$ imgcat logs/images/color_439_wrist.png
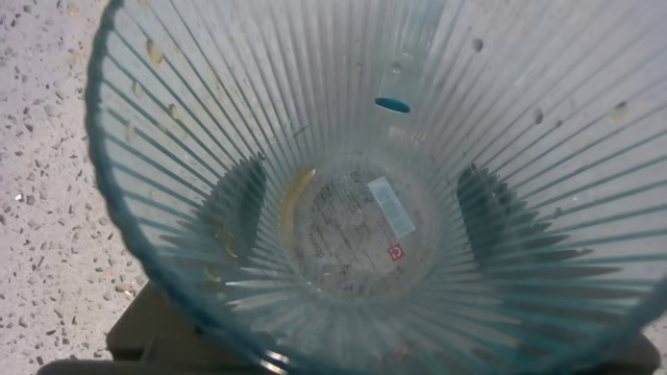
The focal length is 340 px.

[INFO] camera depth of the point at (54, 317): 14 cm
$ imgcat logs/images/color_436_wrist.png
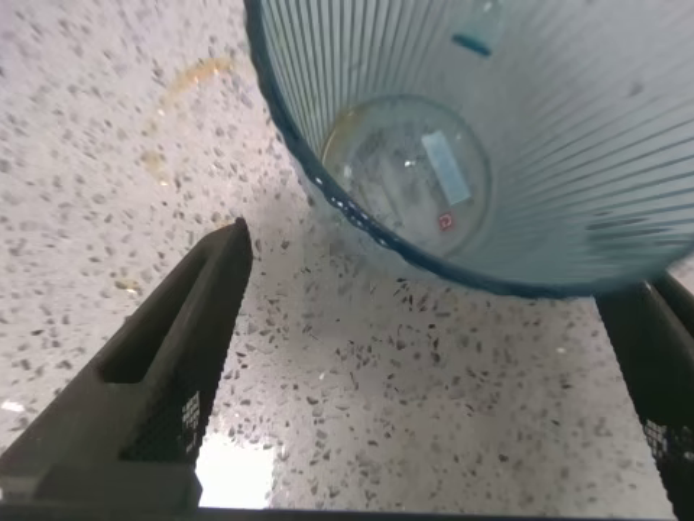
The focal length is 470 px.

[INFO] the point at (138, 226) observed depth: 17 cm
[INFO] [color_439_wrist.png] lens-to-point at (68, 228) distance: 14 cm
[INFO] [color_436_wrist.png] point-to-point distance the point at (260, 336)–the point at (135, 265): 5 cm
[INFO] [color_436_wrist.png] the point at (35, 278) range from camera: 16 cm
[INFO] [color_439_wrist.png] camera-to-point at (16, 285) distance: 14 cm
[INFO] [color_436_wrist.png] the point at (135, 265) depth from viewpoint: 16 cm
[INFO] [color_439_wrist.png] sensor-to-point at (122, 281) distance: 14 cm
